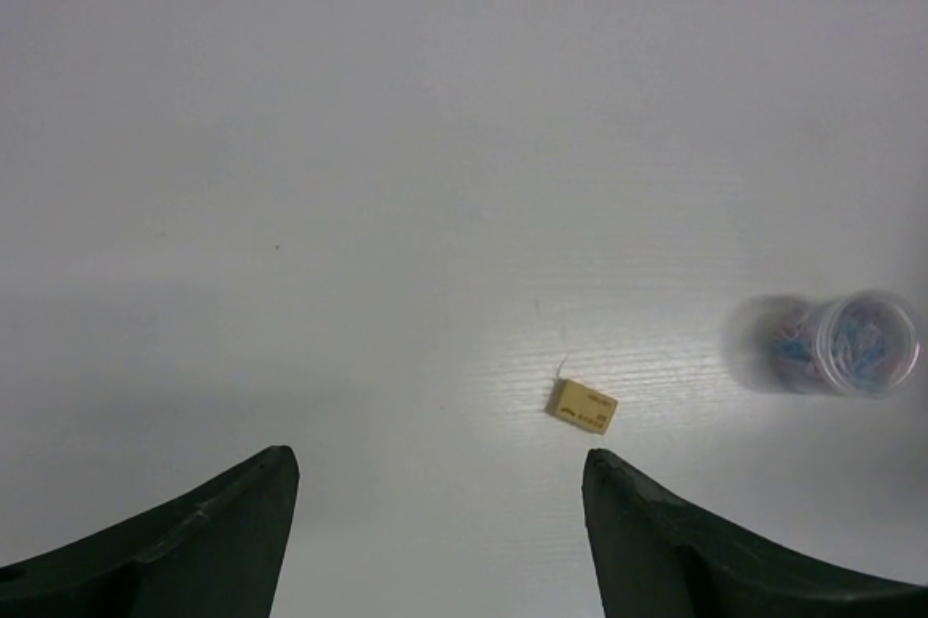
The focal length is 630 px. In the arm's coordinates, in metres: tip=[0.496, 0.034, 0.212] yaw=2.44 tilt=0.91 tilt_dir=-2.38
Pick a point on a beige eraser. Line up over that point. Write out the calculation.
Beige eraser: pixel (583, 408)
Where the gripper would land: (407, 426)
Gap right in the picture ~ 0.099 m
Gap up in the picture ~ 0.009 m
Picture right, in the arm's axes = (cos(yaw), sin(yaw)) = (cos(2.44), sin(2.44)) = (-0.764, 0.645)
Picture up, in the arm's axes = (-sin(yaw), cos(yaw)) = (-0.645, -0.764)
Move = gap right * picture right + gap up * picture up = 0.099 * (-0.764, 0.645) + 0.009 * (-0.645, -0.764) = (-0.081, 0.057) m
Target = tip + move = (0.496, 0.034) + (-0.081, 0.057) = (0.415, 0.091) m
Length of the move = sqrt((-0.081)**2 + 0.057**2) = 0.099 m
Lined up already (within 0.02 m)? 0.099 >= 0.02, so no
